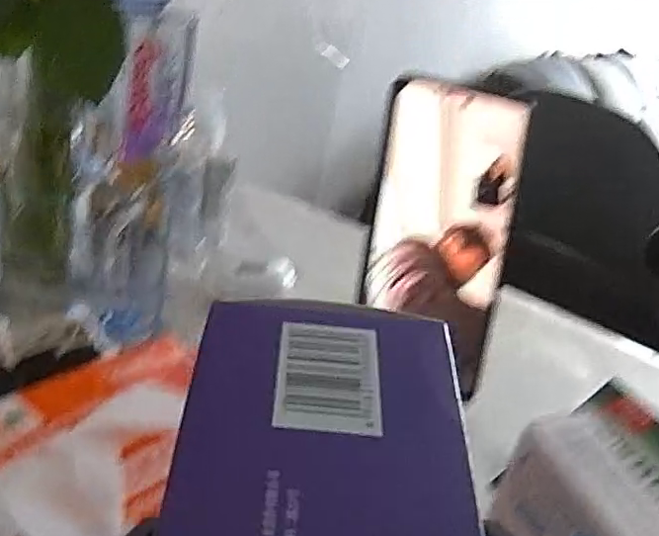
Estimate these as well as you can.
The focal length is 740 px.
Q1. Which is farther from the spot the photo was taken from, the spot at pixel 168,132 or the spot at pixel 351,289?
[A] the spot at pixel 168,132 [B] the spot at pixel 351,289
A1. [B] the spot at pixel 351,289

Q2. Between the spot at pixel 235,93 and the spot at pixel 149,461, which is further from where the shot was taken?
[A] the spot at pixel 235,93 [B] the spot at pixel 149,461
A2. [A] the spot at pixel 235,93

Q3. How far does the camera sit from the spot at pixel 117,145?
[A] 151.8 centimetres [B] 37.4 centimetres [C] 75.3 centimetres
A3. [B] 37.4 centimetres

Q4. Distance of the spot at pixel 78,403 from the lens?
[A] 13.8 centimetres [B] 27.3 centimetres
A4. [B] 27.3 centimetres

